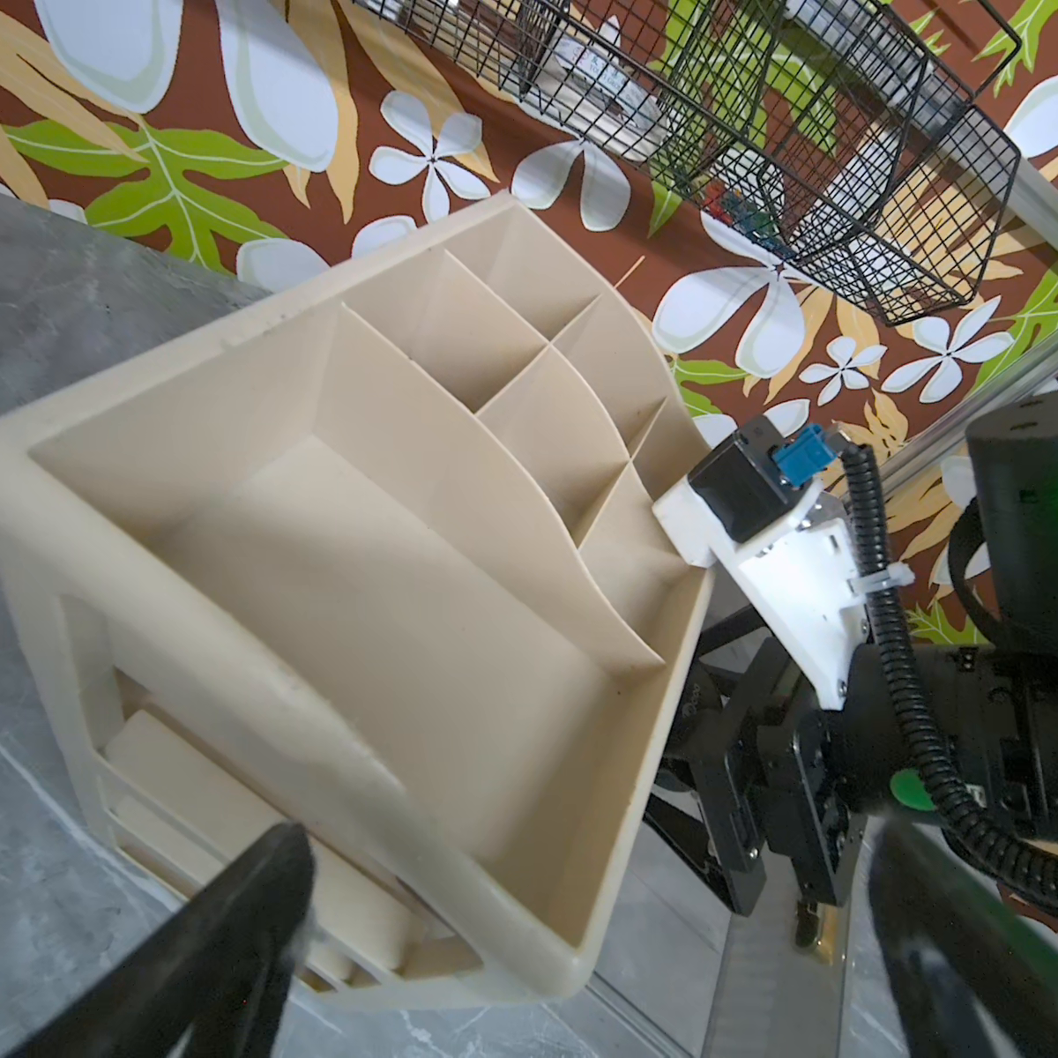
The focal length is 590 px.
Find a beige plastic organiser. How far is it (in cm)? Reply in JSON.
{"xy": [358, 600], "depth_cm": 17.8}
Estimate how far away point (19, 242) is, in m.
0.436
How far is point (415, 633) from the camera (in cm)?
18.2
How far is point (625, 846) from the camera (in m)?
0.156
